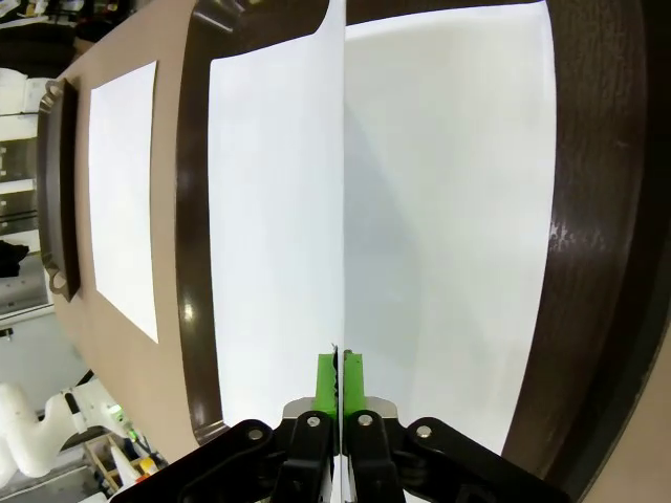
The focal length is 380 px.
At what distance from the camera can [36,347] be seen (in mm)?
3513

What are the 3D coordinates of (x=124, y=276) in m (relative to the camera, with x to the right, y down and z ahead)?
(-0.259, 0.016, 0.412)

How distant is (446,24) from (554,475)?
0.22m

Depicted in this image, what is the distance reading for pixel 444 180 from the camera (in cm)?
16.1

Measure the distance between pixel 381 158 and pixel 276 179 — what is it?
2.83 inches

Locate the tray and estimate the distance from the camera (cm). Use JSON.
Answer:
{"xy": [587, 263], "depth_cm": 12.8}

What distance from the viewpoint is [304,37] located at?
0.624ft

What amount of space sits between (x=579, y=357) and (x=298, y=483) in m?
0.13

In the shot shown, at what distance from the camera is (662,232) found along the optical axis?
10.5cm

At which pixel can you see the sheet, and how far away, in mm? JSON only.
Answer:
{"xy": [451, 210], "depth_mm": 161}

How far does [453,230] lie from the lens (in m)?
0.16

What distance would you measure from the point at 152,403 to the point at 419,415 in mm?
399

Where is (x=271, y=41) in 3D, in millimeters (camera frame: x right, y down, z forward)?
(-41, -137, 205)

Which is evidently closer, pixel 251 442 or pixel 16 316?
pixel 251 442

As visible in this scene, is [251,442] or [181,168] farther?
[181,168]

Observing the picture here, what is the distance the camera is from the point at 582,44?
11.0 centimetres

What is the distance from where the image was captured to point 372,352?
0.660ft

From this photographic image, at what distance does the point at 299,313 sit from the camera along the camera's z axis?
9.04 inches

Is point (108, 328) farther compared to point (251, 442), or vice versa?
point (108, 328)
